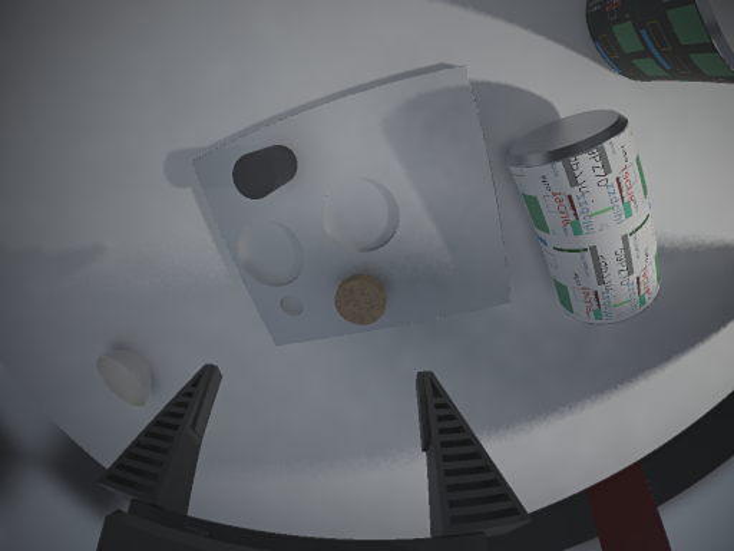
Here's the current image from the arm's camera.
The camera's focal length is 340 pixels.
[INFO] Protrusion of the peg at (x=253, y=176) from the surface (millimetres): 38 millimeters
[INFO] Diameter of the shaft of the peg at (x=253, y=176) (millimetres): 26 millimeters
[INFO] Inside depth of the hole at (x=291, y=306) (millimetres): 6 millimeters
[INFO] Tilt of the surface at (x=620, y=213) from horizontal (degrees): 1°
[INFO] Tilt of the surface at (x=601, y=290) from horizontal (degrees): 30°
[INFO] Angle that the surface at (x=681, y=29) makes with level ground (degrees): 90°
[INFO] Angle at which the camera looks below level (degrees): 62°
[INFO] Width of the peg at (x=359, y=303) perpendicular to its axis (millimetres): 36 millimeters
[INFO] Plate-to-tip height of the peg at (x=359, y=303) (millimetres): 9 millimeters
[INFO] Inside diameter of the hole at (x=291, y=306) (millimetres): 19 millimeters
